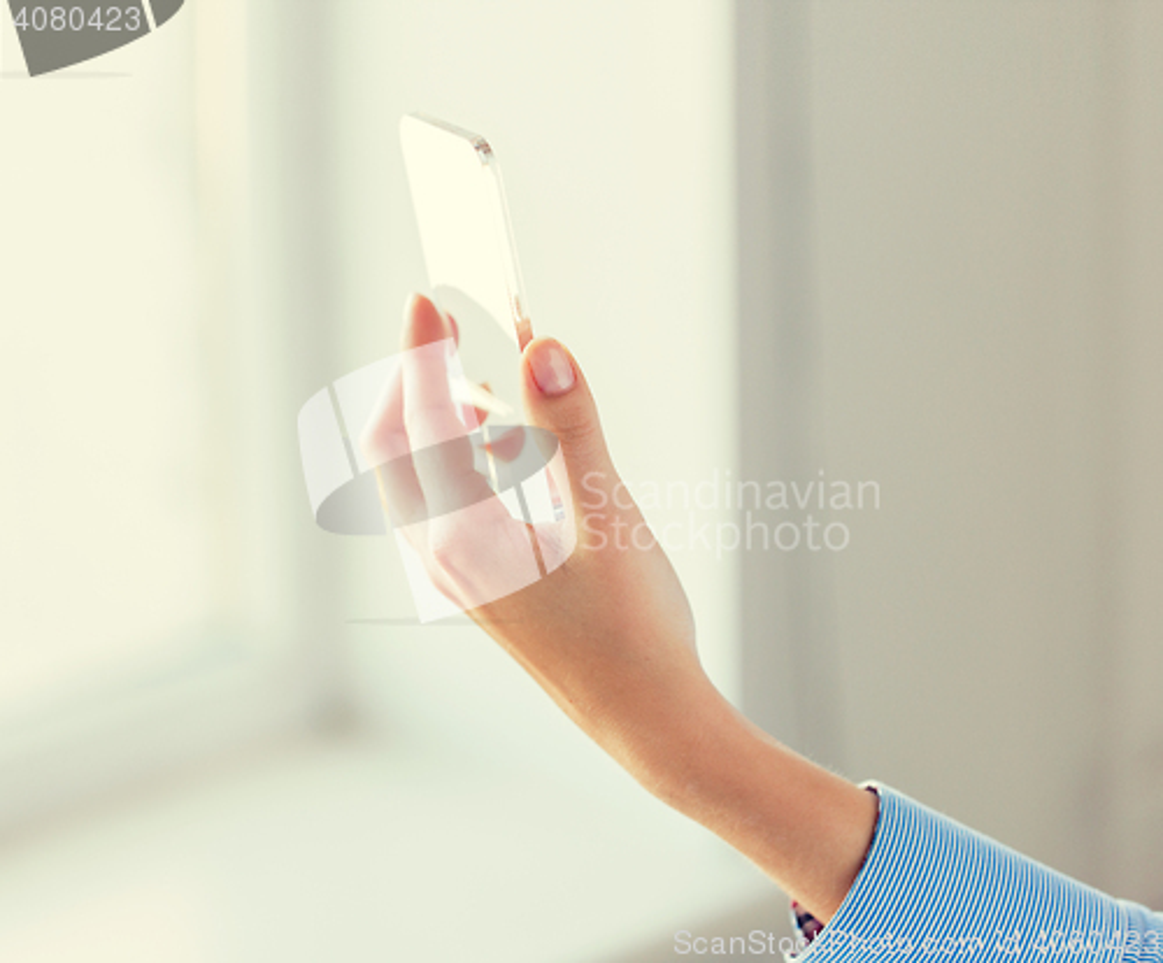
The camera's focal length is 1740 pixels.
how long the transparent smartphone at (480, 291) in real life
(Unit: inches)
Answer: 5.1 inches
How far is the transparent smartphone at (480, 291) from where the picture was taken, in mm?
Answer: 546 millimetres
